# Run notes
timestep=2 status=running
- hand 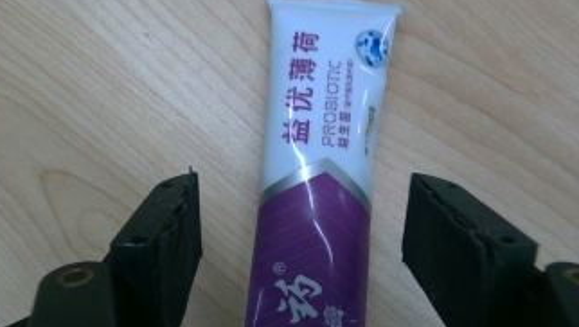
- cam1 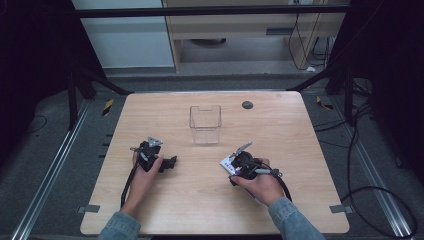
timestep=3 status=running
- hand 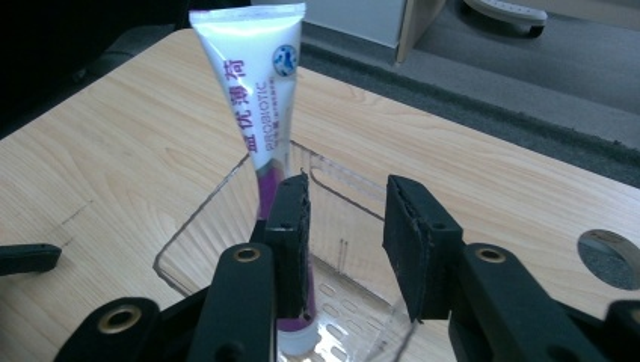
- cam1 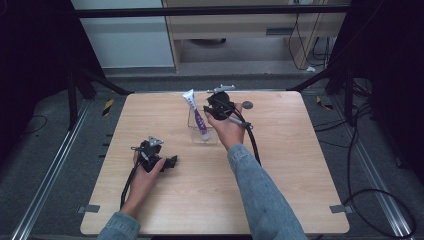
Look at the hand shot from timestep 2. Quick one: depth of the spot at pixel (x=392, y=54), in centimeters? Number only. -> 14.4
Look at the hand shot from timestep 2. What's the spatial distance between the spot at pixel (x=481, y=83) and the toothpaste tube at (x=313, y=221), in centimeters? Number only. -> 8.3
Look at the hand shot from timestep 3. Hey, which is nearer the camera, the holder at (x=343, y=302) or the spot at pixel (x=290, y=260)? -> spot at pixel (x=290, y=260)
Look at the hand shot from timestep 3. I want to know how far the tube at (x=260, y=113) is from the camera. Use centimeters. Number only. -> 13.7
